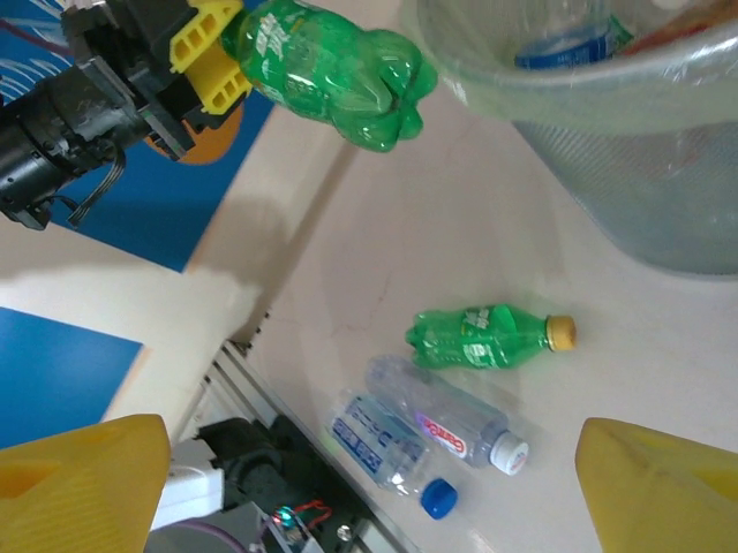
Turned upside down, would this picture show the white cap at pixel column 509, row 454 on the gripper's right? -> no
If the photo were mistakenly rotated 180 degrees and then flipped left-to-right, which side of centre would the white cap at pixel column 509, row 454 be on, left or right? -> right
